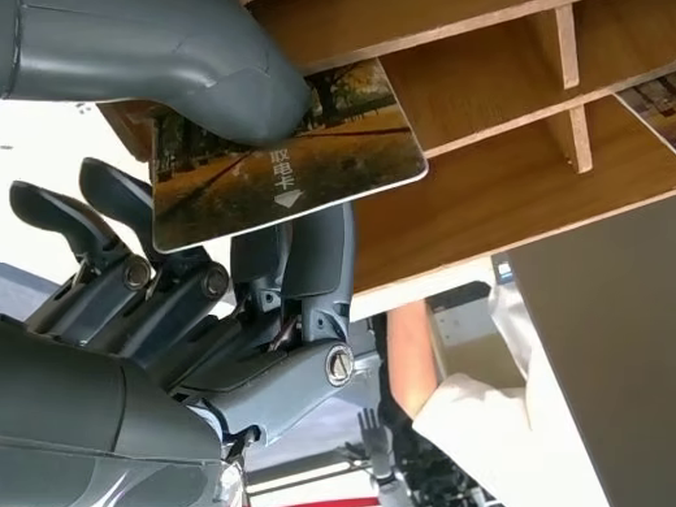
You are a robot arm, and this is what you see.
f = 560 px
Query: Tell me the distance from the viewpoint to pixel (623, 198). Report lengths in inches. Tell me briefly.
Result: 6 inches from the camera.
Query: Which lies at the greater depth: pixel (410, 11) or pixel (533, 232)? Tell me briefly.
Result: Pixel (533, 232), by depth.
Query: Is it the case that pixel (460, 256) is closer to the camera than pixel (367, 35)? True or false?
Result: False.
Query: Estimate, in the real 3D scene, the distance from pixel (326, 40) to pixel (533, 232). Report lengths in inches. Tell me briefly.
Result: Around 3 inches.
Query: From where this photo was taken, how far away is pixel (326, 40) (inches)? Tell me briefly.
Result: Depth: 5 inches.
